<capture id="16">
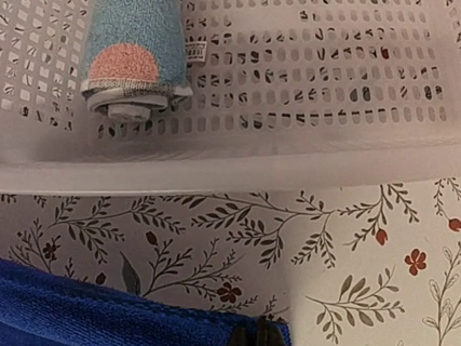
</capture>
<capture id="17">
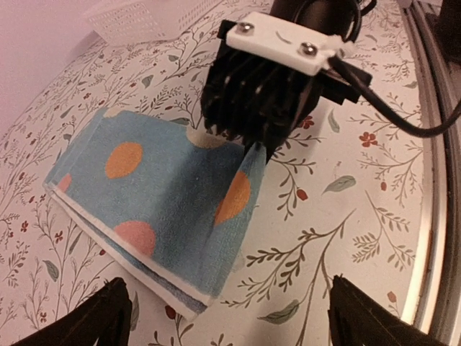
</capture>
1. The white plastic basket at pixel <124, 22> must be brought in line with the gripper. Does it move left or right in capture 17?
right
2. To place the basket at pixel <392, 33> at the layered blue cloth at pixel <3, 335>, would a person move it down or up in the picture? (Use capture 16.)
down
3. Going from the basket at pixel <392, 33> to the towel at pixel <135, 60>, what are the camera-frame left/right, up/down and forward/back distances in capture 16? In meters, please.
left by 0.173 m, down by 0.036 m, back by 0.057 m
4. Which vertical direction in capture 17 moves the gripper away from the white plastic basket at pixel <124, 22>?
down
